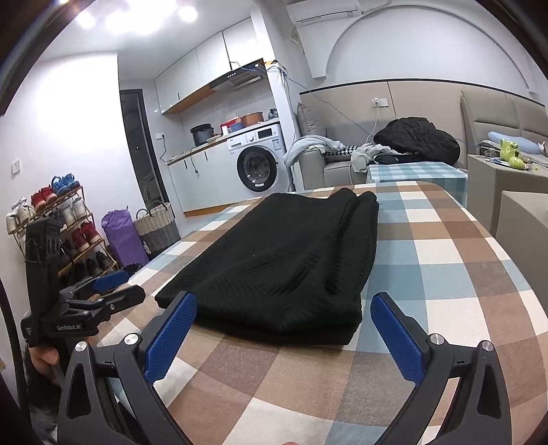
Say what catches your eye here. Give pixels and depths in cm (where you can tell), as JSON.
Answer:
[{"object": "shoe rack", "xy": [83, 218]}, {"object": "black knitted garment", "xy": [291, 260], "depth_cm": 26.0}]

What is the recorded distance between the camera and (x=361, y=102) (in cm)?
203.0

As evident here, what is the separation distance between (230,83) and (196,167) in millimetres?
1261

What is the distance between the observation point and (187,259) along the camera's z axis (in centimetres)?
39.9

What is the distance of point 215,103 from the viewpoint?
2.590 m

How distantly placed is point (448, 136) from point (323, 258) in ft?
5.959

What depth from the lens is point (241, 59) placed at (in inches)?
71.38

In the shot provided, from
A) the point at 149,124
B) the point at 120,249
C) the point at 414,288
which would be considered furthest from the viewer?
the point at 149,124

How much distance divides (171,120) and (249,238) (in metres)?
3.590

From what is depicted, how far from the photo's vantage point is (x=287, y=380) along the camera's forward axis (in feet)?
0.468

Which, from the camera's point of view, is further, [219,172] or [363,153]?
[219,172]

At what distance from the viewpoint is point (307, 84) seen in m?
2.144

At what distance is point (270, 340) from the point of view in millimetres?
185

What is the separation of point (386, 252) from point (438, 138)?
1634 mm

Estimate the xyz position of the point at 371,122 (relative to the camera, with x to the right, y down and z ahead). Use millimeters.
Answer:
(1025, -1349, 2091)

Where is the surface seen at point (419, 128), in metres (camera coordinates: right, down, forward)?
(1.137, -0.910, 1.345)

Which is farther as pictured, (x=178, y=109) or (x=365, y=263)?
(x=178, y=109)

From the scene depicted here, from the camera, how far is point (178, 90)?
2.299 meters
